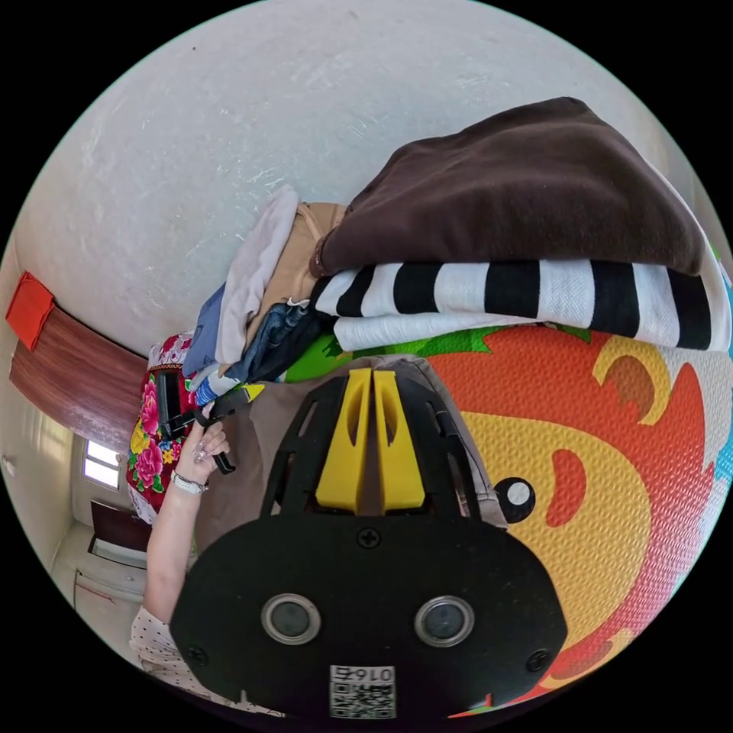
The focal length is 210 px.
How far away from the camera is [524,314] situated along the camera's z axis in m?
0.129

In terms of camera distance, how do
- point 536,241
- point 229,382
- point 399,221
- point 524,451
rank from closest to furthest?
point 536,241 < point 524,451 < point 399,221 < point 229,382

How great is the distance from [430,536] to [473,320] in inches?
7.03

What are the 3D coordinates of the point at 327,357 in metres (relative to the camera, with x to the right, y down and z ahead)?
(-0.071, -0.027, 0.367)

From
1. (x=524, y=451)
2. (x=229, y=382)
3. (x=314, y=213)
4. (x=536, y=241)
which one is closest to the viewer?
(x=536, y=241)

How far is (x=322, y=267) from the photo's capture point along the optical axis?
254 millimetres

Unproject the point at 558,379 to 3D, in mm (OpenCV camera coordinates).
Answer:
(158, 5, 139)

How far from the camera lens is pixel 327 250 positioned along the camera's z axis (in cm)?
23.7

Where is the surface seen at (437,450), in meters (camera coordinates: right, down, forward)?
(0.025, 0.028, 0.073)

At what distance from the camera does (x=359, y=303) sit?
8.62 inches

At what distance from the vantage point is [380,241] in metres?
0.188

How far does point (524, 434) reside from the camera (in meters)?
0.144

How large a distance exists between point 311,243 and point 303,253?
31 millimetres

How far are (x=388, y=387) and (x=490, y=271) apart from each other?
4.81 inches

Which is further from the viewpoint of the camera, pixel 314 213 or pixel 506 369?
pixel 314 213

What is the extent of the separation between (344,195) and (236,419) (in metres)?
0.652

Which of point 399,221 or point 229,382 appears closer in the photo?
point 399,221

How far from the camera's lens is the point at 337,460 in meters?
0.070

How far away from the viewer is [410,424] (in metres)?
0.083

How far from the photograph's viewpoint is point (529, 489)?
12.4 centimetres

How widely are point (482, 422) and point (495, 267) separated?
0.421 ft

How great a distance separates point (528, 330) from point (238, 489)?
0.585 metres

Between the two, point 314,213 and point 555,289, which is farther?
point 314,213
